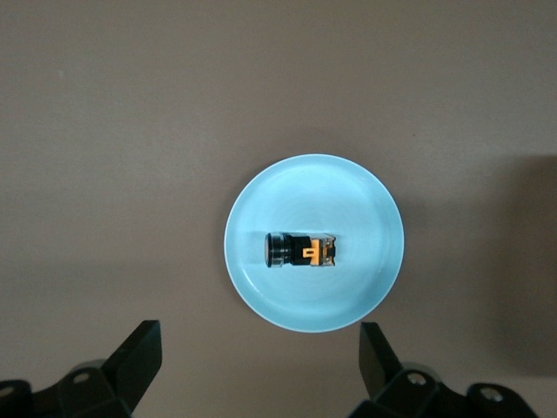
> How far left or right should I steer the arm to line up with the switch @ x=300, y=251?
0.029 metres to the right
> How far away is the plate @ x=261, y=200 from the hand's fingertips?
0.203 metres
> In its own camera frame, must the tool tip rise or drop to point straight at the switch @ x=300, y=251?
up
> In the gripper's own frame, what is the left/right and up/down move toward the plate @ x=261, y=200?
0.011 metres to the left, 0.058 metres up
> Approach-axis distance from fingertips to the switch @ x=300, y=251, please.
0.162 metres
